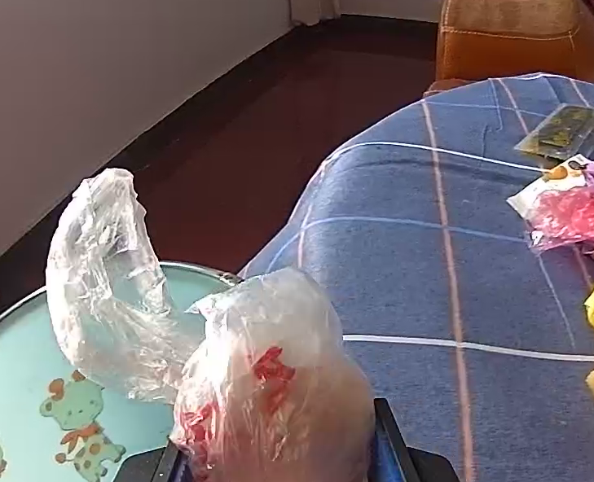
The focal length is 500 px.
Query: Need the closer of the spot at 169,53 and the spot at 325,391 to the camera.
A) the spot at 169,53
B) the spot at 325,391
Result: B
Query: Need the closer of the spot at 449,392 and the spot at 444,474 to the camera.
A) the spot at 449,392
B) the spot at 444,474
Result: B
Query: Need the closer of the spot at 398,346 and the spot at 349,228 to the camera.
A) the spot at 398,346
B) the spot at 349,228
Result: A
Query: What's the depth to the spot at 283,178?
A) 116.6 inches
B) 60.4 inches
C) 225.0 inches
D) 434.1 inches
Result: B
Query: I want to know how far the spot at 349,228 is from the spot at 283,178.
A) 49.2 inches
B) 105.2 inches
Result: A
